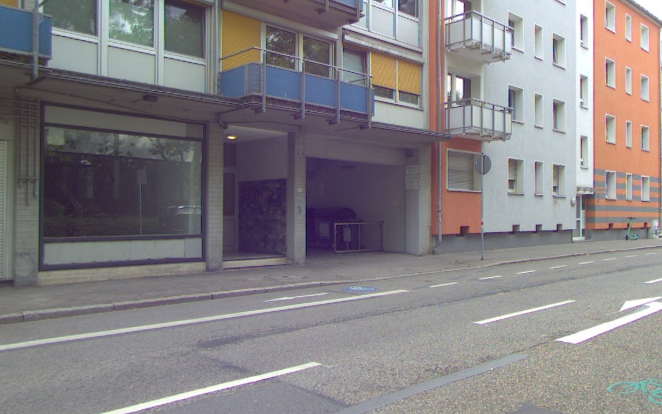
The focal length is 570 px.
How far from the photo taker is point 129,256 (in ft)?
38.9

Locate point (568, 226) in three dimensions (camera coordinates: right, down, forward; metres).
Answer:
(10.97, 0.89, 26.41)

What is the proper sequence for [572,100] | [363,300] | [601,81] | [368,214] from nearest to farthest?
1. [363,300]
2. [368,214]
3. [572,100]
4. [601,81]

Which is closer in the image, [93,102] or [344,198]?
[93,102]

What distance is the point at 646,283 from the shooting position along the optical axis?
36.9 ft

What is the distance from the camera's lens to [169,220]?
13.9 m

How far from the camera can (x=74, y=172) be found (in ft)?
62.9

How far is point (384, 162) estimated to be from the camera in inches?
773

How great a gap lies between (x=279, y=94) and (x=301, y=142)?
9.60 feet

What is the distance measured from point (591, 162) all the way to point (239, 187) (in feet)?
62.9

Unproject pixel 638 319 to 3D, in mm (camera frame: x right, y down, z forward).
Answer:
(4081, 1441, 7612)

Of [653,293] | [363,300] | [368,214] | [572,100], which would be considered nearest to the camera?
[363,300]

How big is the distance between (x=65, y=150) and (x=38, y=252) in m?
6.34

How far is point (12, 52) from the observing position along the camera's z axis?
903 cm

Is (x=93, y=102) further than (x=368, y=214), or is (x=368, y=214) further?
(x=368, y=214)

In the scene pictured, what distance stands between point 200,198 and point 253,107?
237cm

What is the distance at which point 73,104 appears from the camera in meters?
11.1

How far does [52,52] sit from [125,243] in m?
3.87

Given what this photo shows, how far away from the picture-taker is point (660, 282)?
37.0 feet

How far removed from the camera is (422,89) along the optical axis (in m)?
18.7

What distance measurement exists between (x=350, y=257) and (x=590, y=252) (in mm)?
9241

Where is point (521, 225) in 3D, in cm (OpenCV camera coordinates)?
(771, 73, 2315)

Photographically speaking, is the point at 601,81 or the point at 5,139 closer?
the point at 5,139
